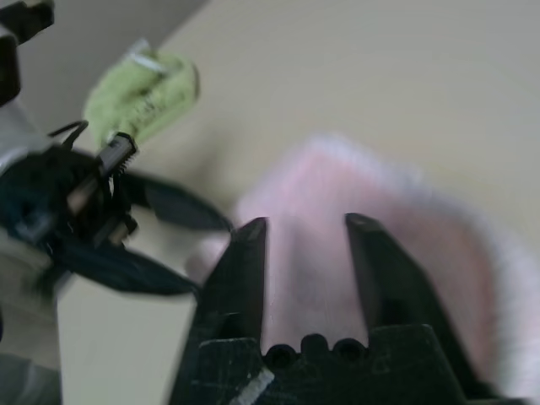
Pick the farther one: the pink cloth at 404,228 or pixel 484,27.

Pixel 484,27

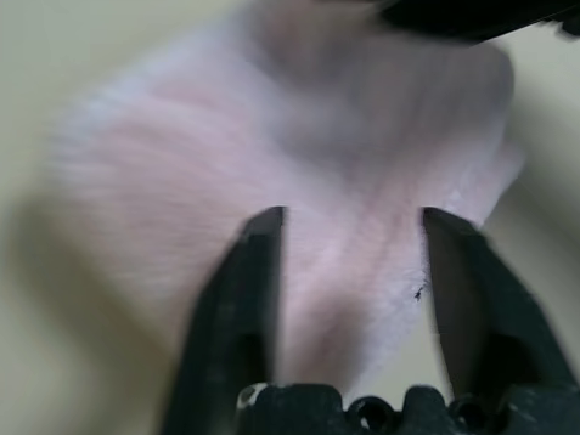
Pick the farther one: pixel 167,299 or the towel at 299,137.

The towel at 299,137

